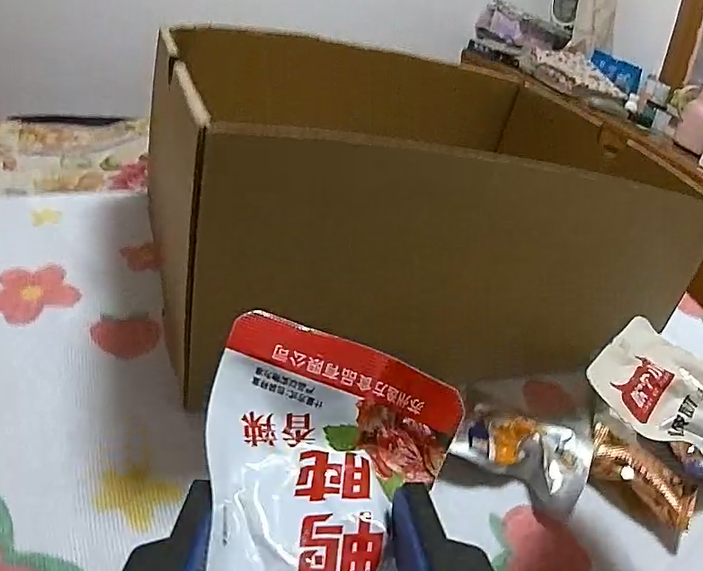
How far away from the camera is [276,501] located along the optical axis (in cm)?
11.5

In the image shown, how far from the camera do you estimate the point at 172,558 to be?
0.085 meters

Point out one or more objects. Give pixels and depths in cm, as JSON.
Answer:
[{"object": "open cardboard box", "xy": [427, 246], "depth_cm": 21.1}, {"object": "silver packet", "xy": [526, 453], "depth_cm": 23.0}]

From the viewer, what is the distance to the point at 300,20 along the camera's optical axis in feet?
6.462

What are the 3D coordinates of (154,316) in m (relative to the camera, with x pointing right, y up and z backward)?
(-0.100, -0.014, -0.269)

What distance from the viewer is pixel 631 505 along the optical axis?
229 mm

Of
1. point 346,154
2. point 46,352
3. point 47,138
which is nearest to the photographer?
point 346,154

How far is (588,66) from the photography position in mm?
1879

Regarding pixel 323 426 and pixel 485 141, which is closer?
pixel 323 426

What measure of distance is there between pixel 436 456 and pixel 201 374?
109 millimetres

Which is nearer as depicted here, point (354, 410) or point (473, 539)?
point (354, 410)

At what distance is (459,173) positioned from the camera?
0.194 m

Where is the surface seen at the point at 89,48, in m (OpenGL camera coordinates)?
(-0.922, 0.894, -1.718)

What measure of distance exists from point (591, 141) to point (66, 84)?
6.383 ft

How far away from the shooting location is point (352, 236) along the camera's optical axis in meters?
0.195

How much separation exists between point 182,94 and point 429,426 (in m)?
0.148

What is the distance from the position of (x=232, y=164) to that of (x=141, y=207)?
0.228 metres

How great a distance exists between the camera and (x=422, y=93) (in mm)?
426
